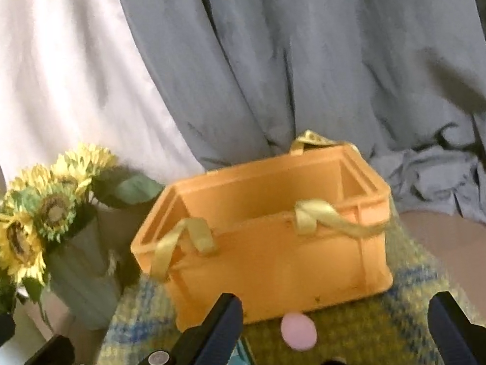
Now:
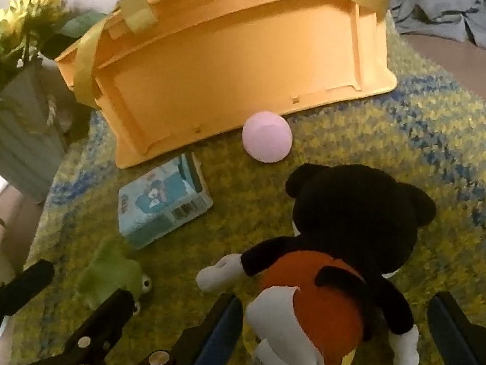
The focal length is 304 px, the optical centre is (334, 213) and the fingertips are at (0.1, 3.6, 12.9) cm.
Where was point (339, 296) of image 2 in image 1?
out of view
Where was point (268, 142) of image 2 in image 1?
[300, 336]
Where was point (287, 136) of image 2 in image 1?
[313, 332]
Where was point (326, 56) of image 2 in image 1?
[340, 269]
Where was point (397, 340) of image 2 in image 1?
out of view
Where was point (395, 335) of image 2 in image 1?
out of view
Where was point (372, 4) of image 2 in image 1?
[373, 234]
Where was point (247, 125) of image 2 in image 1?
[284, 322]
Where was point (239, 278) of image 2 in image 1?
out of view
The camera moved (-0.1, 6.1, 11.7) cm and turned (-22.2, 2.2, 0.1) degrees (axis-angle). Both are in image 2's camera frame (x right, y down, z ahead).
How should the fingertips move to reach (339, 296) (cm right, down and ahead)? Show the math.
Same point in image 1: out of view, so can't triangulate
Depth ≈ 9.4 cm
Right of the camera = (x - centre x) * depth / focal length = (339 - 334) * 9.4 / 304 = 0.2 cm
Down from the camera = (y - centre y) * depth / focal length = (296 - 213) * 9.4 / 304 = 2.6 cm
Offset = (right, down, depth) - fingertips = (0.2, 2.6, 9.4) - (0.1, 3.6, 12.9) = (0.1, -1.0, -3.5) cm
Is that point where the fingertips would close? no
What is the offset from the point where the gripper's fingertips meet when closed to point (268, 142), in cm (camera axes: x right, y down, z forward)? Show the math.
Same point in image 1: (300, 336)
Lens distortion: too large to triangulate
Depth ≈ 21.4 cm
Right of the camera ≈ -4.8 cm
Down from the camera ≈ -5.2 cm
Offset = (right, down, depth) - fingertips = (-4.8, -5.2, 21.4) - (0.1, 3.6, 12.9) = (-4.9, -8.8, 8.5) cm
Is that point where the fingertips would close? no
